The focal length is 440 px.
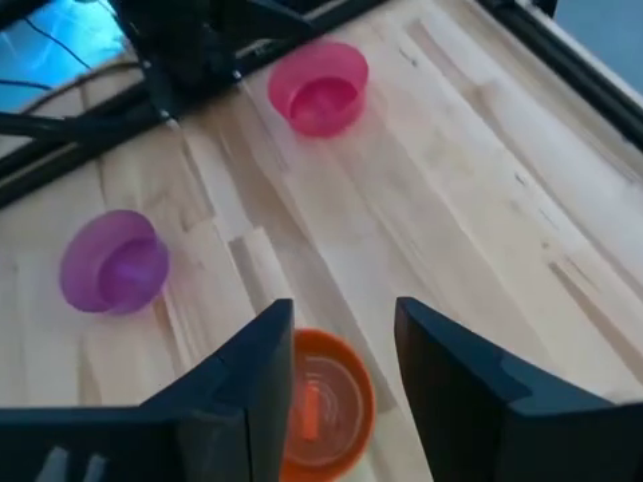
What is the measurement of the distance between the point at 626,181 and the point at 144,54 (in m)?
0.547

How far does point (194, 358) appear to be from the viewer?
0.435m

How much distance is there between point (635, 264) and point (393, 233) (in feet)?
0.699

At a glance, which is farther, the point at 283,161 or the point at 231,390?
the point at 283,161

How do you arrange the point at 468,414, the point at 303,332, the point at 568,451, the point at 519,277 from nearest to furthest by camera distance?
1. the point at 568,451
2. the point at 468,414
3. the point at 303,332
4. the point at 519,277

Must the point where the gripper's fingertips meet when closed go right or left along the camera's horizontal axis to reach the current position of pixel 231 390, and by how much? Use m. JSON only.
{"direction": "left", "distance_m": 0.020}

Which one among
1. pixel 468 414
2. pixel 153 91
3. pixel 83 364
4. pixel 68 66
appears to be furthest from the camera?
pixel 68 66

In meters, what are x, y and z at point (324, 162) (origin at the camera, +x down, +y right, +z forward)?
(-0.091, 0.004, 0.502)

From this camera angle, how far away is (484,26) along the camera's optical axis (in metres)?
0.537

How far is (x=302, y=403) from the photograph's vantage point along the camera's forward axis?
37.0cm

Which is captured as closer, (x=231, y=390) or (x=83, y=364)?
(x=231, y=390)

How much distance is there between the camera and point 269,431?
2.88 inches

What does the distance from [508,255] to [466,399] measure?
14.80 inches

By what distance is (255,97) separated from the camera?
57.0 centimetres

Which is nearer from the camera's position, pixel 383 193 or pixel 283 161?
pixel 383 193

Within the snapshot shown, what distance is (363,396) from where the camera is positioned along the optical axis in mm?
362

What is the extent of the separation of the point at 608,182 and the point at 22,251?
680mm

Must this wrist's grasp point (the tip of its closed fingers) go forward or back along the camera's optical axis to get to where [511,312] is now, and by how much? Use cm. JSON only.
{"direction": "forward", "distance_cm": 28.1}

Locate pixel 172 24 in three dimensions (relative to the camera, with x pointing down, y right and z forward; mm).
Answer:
(-250, -173, 492)

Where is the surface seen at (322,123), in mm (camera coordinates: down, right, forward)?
(-137, 0, 508)

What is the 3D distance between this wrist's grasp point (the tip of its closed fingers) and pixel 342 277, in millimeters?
330

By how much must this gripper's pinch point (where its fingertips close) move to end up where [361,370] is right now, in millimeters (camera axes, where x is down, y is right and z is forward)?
(91, 26, 259)

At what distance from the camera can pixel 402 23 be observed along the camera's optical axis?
1.870 feet

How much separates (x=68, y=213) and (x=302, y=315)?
355mm

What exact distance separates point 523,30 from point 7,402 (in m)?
0.719

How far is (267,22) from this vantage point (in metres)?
0.397

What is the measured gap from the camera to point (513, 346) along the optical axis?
37.8 cm
